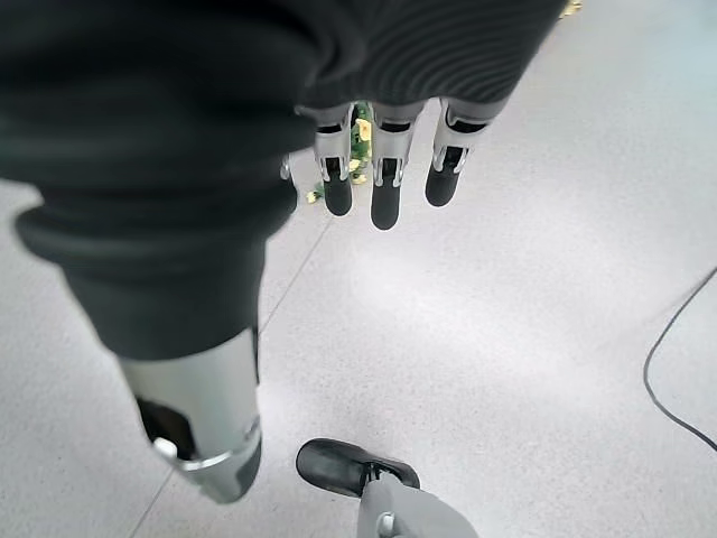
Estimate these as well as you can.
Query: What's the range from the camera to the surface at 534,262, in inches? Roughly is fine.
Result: 25
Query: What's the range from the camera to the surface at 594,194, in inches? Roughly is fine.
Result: 27
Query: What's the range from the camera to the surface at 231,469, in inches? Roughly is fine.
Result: 3
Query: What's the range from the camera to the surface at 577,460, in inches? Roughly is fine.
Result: 22
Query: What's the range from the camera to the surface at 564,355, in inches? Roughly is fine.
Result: 24
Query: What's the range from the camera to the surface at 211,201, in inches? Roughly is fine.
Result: 2
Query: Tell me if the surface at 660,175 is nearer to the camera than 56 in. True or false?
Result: True
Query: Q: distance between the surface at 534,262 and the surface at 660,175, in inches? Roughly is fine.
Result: 14
